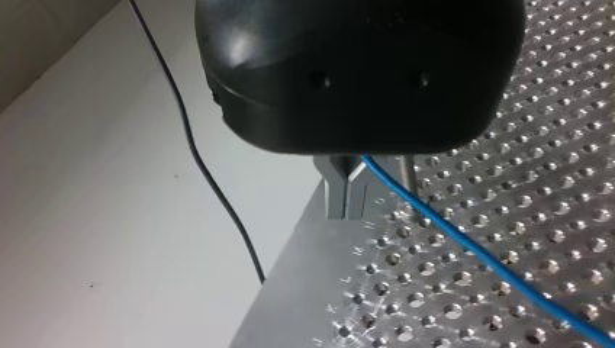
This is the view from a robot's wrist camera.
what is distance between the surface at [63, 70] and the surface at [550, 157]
2.40 m

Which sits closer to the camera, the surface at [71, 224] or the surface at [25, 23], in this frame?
the surface at [71, 224]

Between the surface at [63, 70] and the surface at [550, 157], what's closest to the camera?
the surface at [550, 157]

